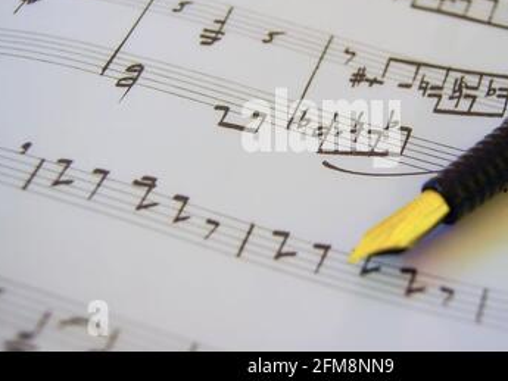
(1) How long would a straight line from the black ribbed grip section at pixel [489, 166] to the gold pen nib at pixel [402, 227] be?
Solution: About 20 millimetres
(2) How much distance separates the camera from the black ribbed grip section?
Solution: About 196 millimetres
